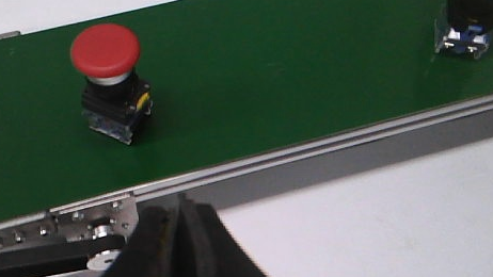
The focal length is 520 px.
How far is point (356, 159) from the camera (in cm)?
39.9
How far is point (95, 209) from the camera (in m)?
0.321
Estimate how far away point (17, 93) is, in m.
0.364
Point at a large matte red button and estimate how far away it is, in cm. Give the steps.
Pixel: (106, 50)
Opposite edges: (70, 50), (139, 50)
Span in pixels = 139 - 70 = 69 px
Actual span ~ 3.7 cm
Depth = focal length * actual span / span in pixels = 520 * 3.7 / 69 = 27.9 cm
